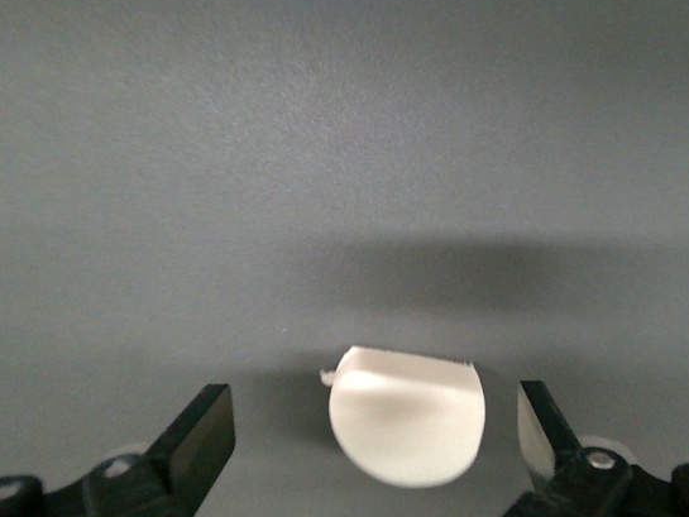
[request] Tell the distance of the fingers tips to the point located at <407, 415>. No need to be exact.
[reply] 3 centimetres.
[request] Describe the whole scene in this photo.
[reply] A smooth, pale object with a rounded lower edge, a flatter top and a small nub on its left side lies on a plain grey surface. Two dark gripper fingers reach in from the bottom corners, one on either side of it. Soft shadows fall across the surface, which is otherwise empty.
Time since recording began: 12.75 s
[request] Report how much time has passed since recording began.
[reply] 12.75 s have passed since recording began.
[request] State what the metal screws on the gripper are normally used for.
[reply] They are normally used to fasten parts together.
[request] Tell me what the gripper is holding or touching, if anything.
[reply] The gripper doesn't appear to be holding or touching anything.
